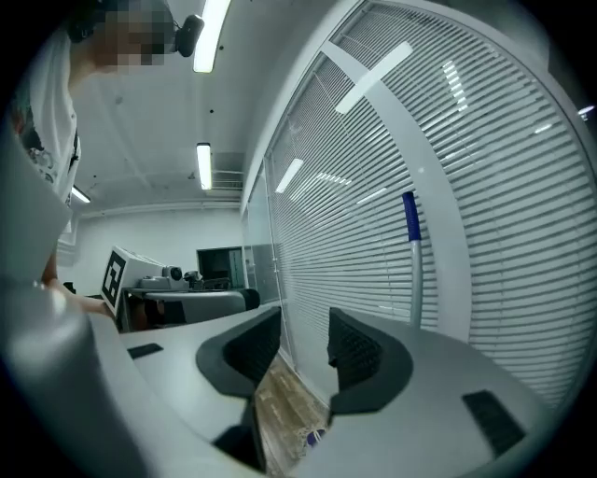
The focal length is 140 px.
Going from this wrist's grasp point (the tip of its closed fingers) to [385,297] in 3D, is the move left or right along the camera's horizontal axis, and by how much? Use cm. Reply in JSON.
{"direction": "right", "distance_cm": 28.9}

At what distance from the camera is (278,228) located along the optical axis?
1231mm

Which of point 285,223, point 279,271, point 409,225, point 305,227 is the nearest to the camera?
point 409,225

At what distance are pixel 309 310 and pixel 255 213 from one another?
1.64 meters

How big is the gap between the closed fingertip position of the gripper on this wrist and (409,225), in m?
0.34

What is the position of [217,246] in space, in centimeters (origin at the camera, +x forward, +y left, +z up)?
(347.2, 228.5, -16.6)

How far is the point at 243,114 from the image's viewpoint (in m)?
1.92

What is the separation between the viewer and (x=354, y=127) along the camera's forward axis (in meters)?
0.46

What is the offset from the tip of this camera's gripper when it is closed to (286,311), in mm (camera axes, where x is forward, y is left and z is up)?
(1102, 134, -595)

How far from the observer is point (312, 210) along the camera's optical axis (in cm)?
77.2

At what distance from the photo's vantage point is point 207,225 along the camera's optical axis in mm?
3348

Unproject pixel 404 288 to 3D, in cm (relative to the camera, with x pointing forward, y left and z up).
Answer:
(36.2, -31.1, -14.4)

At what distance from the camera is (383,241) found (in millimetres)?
422

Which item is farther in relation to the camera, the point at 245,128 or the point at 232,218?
the point at 232,218

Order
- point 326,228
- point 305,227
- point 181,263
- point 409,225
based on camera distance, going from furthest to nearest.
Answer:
point 181,263
point 305,227
point 326,228
point 409,225

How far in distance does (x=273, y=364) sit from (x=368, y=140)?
2.12 meters

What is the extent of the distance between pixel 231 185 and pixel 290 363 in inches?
146.93

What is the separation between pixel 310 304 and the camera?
2.807 feet

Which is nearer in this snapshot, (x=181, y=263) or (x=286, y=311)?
(x=286, y=311)

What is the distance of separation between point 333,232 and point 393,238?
279mm

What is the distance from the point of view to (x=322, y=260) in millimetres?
722

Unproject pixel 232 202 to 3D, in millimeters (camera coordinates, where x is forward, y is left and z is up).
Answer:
(3478, 1864, 1038)

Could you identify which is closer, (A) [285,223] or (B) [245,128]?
(A) [285,223]

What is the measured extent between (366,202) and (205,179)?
9.324ft

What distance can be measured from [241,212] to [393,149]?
3783 millimetres

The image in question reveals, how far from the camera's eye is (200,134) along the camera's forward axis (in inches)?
75.87

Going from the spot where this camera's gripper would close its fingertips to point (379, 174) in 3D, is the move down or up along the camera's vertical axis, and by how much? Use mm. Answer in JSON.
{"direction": "up", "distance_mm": 275}
